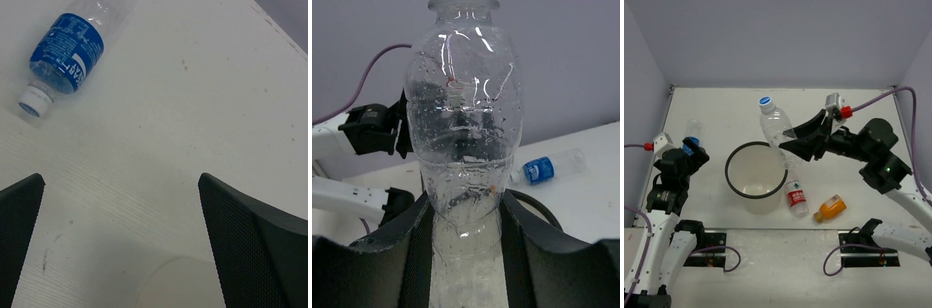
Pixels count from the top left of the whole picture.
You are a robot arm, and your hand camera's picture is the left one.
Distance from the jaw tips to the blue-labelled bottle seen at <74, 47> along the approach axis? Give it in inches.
about 7.2in
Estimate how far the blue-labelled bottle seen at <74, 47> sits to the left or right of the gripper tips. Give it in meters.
0.051m left
